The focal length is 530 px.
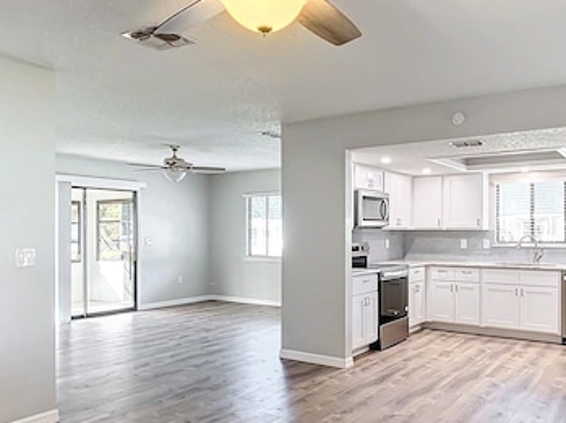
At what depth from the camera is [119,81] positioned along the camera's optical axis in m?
4.17

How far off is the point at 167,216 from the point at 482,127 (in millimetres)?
6582

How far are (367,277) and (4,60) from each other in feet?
12.2

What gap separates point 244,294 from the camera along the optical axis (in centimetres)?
996

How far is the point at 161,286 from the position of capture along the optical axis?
9527 millimetres

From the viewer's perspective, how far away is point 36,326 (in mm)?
3727

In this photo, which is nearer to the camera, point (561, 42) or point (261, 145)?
point (561, 42)

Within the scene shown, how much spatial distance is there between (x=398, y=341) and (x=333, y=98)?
9.84ft

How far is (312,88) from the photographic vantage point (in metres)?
4.26

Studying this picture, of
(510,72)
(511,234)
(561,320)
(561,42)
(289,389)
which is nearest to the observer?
(561,42)

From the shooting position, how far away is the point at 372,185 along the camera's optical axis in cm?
632

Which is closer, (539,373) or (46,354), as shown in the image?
(46,354)

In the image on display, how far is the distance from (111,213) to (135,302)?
1.55 m

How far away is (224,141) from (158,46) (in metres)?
4.01

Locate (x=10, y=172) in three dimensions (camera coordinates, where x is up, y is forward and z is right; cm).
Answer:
(25, 362, -177)

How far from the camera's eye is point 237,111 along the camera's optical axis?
5118mm

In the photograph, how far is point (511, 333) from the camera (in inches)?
243

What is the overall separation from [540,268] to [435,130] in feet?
8.46

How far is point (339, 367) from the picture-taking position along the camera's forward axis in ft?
16.7

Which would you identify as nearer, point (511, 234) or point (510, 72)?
point (510, 72)

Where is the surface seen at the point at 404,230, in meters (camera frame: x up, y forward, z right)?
(-0.29, 7.69, 1.79)

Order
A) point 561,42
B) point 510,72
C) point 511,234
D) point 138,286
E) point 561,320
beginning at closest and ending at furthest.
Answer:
point 561,42 < point 510,72 < point 561,320 < point 511,234 < point 138,286

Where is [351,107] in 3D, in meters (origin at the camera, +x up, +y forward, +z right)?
(0.95, 4.87, 0.63)
